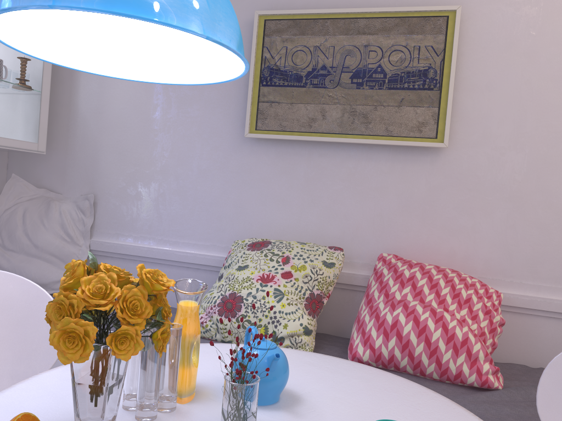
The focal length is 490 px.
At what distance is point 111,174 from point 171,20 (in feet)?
6.55

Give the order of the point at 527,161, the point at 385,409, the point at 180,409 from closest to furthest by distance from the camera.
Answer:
the point at 180,409
the point at 385,409
the point at 527,161

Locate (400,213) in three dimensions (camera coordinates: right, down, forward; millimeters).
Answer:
(565, 14, 2292)

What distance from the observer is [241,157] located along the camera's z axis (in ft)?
8.27

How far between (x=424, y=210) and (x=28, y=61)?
7.05 ft

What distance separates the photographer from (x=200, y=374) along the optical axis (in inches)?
50.7

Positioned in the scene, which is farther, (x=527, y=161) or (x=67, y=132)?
(x=67, y=132)

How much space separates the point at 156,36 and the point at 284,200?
124cm

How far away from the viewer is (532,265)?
2.14 m

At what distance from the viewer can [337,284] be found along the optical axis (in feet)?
7.77

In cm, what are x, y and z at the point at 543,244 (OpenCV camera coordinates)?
(115, 15, 212)

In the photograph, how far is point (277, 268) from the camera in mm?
2104

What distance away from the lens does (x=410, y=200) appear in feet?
7.48

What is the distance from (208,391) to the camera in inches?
46.7

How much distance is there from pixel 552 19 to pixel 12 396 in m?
2.39

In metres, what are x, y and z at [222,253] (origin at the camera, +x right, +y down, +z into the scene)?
(-0.31, 0.23, 2.54)

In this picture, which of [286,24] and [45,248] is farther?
[45,248]

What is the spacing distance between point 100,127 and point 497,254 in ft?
7.15

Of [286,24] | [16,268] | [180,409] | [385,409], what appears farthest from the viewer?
[16,268]

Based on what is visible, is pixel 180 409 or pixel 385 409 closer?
pixel 180 409

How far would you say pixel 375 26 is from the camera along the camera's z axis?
2258 millimetres

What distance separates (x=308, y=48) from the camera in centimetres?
235

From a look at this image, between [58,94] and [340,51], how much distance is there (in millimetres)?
1670
